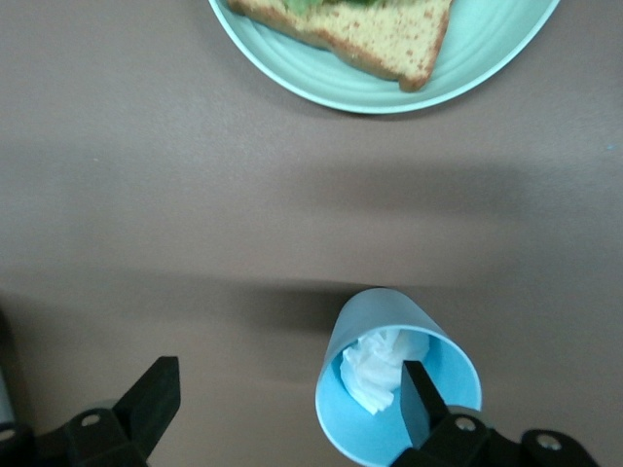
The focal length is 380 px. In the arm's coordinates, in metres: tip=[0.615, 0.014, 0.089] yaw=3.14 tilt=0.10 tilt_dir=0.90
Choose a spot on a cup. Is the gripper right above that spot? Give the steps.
Cup: at (368, 438)
Where the gripper would land: (307, 307)
Offset right in the image ≈ 0.037 m
Offset up in the image ≈ -0.050 m
Image right, in the arm's axes = (cos(yaw), sin(yaw)) = (cos(3.14), sin(3.14)) = (-1.000, 0.002)
Image up, in the arm's axes = (-sin(yaw), cos(yaw)) = (-0.002, -1.000)
Move = offset right · image right + offset up · image up = 0.037 · (-1.000, 0.002) + (-0.050) · (-0.002, -1.000) = (-0.037, 0.050) m
New position = tip + move = (0.615, 0.014) + (-0.037, 0.050) = (0.578, 0.064) m
Length of the move = √((-0.037)² + 0.050²) = 0.062 m
Lined up (within 0.02 m)? 0.062 ≥ 0.02, so no
